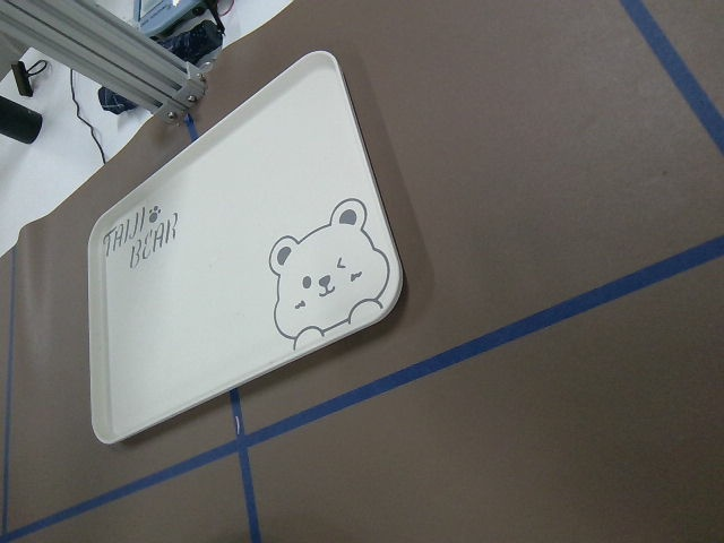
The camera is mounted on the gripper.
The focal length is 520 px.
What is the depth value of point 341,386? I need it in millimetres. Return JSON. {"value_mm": 390}
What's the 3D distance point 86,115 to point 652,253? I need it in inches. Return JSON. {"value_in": 39.6}
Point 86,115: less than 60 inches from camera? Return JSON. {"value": true}
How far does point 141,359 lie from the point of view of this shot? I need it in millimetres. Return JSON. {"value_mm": 531}
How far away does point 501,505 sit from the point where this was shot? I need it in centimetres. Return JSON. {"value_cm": 30.7}
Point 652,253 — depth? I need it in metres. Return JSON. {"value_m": 0.293}
